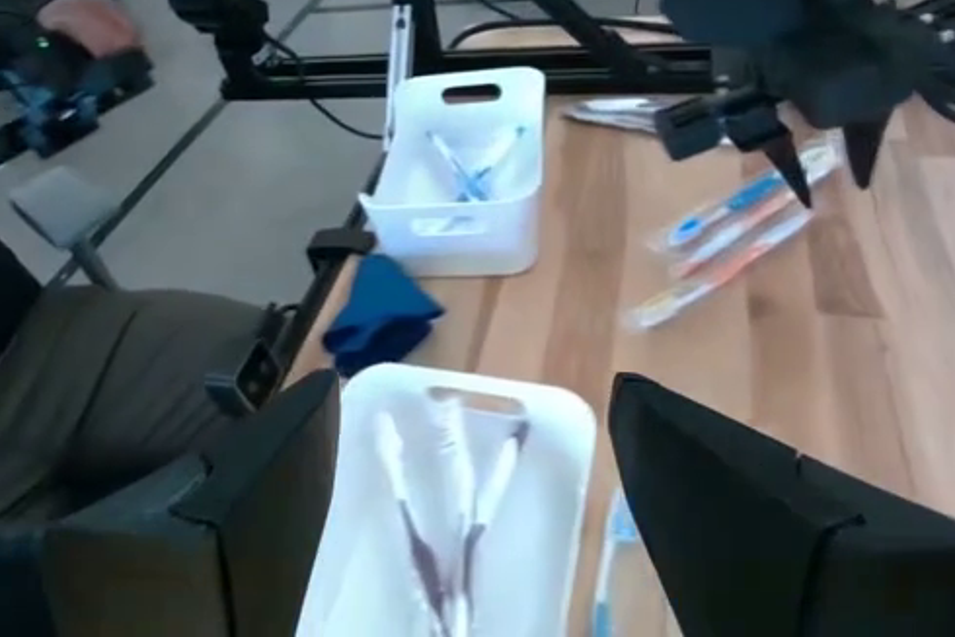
Input: Does the white tray near (562, 421) lie on the left-hand or right-hand side of the gripper? Reply in plain English.
Output: From the hand's current position, the white tray near (562, 421) is to the right.
Input: Teleop question: on the wrist feed, do I drive up or down to aim at the white tray near (562, 421)? Reply in plain English.
Output: To line up on the white tray near (562, 421), the camera view shows the gripper should go down.
Input: How far must you still advance to be level with the white tray near (562, 421)? No need to be exact. Reply in plain English.
Output: The along-axis distance from the fingertips to the white tray near (562, 421) works out to 19cm.
